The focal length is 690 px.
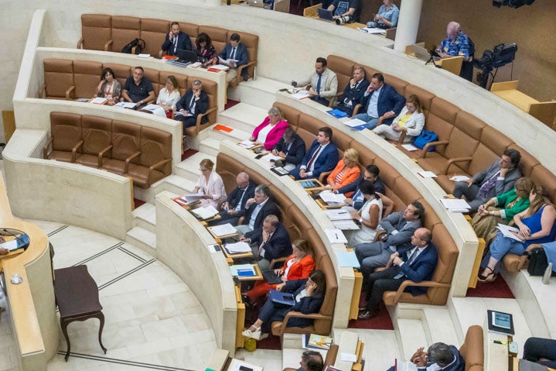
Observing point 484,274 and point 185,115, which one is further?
point 185,115

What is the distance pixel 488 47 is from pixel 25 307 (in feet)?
29.8

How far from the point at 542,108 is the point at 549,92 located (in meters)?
3.06

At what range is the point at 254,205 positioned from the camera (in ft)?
28.7

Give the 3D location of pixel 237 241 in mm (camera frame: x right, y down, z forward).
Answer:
(-498, 685, 8450)

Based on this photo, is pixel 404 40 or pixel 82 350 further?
pixel 404 40

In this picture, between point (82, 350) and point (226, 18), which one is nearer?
point (82, 350)

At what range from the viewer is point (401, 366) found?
6.28 meters

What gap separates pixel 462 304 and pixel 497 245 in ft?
2.35

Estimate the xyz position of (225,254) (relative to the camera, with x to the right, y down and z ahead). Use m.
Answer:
(-0.62, 0.81, 8.04)

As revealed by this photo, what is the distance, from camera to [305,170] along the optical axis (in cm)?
930

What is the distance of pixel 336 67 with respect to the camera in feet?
35.9

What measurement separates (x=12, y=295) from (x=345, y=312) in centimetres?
333

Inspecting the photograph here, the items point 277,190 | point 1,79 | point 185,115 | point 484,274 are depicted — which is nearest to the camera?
point 484,274

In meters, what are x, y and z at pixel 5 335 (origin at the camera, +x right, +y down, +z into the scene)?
(-2.96, 1.63, 7.16)

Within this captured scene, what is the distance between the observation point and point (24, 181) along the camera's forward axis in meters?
10.3

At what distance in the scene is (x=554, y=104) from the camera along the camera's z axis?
28.4ft

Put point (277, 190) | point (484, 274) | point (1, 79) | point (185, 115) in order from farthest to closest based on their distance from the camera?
1. point (1, 79)
2. point (185, 115)
3. point (277, 190)
4. point (484, 274)

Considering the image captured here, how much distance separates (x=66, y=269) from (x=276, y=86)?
514 centimetres

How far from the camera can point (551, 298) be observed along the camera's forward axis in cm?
696

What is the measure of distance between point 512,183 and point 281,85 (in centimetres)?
489

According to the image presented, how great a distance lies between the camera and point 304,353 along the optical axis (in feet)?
19.5

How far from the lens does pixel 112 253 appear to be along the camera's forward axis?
32.1ft
